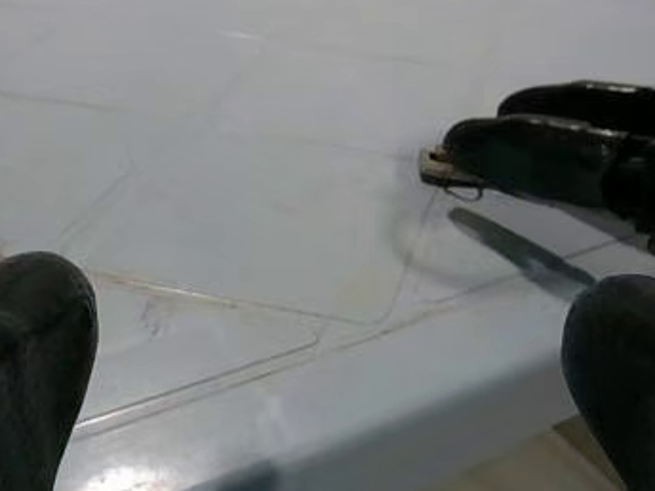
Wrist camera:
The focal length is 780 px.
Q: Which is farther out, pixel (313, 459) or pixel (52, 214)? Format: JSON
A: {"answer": "pixel (52, 214)"}
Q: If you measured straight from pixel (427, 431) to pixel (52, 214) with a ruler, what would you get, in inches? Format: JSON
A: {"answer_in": 5.6}
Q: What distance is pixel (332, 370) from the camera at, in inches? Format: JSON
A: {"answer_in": 8.4}
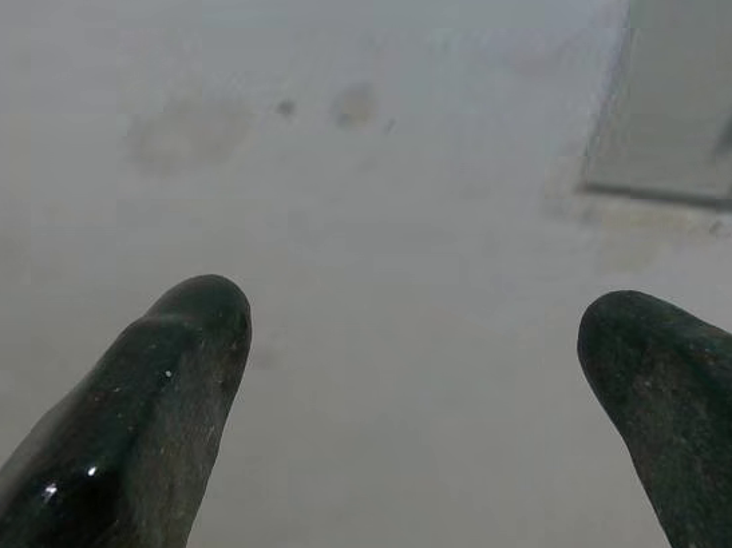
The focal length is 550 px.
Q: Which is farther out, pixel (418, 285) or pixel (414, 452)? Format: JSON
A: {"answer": "pixel (414, 452)"}
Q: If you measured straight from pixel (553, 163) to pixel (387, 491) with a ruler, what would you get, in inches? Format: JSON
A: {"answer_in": 12.4}
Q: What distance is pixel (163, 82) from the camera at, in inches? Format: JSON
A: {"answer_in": 13.2}
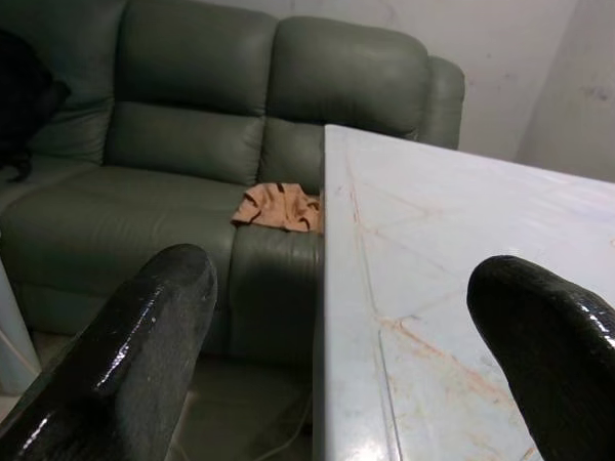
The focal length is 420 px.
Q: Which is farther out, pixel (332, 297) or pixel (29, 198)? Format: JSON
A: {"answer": "pixel (29, 198)"}
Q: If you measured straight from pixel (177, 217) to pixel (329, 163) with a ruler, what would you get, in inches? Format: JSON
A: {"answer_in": 19.5}
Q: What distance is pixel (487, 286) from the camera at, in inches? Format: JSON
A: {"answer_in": 3.8}
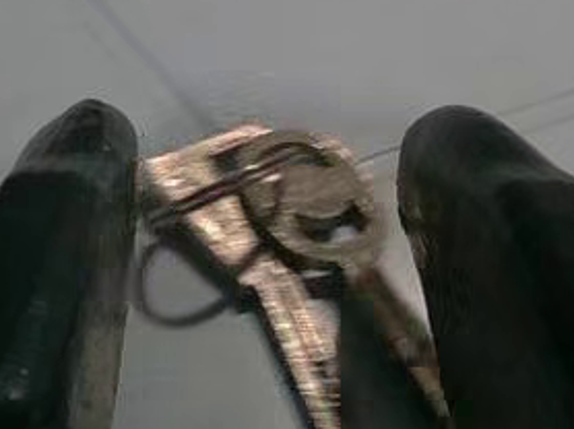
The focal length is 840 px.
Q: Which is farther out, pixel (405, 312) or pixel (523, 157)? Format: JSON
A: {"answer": "pixel (405, 312)"}
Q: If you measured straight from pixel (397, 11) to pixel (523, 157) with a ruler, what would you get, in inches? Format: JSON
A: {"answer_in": 3.4}
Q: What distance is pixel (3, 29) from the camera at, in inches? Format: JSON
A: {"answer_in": 6.0}
